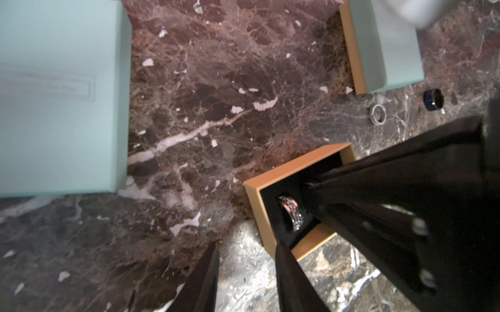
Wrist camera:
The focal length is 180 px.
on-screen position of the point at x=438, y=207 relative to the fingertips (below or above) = above
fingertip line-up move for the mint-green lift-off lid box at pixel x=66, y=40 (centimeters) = left by 7.2; up by 9.3
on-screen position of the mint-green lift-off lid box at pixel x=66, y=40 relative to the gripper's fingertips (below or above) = above
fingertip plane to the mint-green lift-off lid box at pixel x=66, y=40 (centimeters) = 2.0
